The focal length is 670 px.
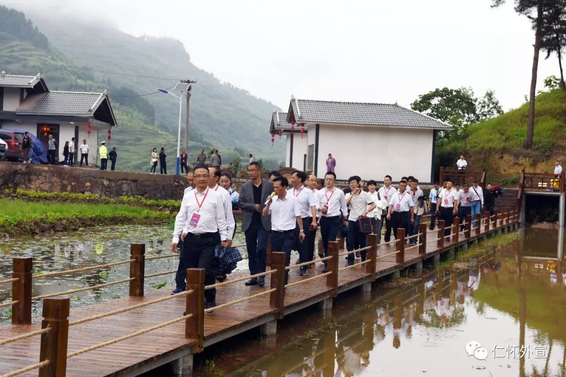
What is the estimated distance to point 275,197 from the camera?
31.0 feet

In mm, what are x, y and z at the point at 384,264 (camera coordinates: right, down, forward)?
(1956, 1461, 12969)

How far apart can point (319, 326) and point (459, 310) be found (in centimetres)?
266

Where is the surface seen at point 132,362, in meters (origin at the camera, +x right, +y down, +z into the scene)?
(-1.25, 1.44, 5.56)

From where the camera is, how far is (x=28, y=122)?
36.7 m

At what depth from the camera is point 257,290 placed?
925 centimetres

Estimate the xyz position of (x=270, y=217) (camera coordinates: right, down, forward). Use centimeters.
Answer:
(-17, 41, 952)

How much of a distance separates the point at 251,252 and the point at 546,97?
4208 centimetres

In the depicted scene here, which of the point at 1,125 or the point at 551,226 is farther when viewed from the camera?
the point at 1,125

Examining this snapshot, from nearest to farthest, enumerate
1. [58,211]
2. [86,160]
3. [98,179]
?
1. [58,211]
2. [98,179]
3. [86,160]

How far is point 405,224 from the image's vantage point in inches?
605

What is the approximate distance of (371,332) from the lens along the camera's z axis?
356 inches

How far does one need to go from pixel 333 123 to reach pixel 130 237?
14801 millimetres

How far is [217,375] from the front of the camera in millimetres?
6582

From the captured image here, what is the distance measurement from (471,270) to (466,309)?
4.68m

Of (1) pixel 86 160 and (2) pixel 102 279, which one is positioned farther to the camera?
(1) pixel 86 160

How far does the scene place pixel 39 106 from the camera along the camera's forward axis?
120ft

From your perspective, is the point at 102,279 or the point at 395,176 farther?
the point at 395,176

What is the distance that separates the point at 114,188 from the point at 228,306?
21584 millimetres

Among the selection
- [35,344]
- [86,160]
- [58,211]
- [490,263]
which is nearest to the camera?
[35,344]

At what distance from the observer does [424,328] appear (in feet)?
30.3

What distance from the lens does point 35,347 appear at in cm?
598

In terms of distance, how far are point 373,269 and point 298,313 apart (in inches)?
92.0
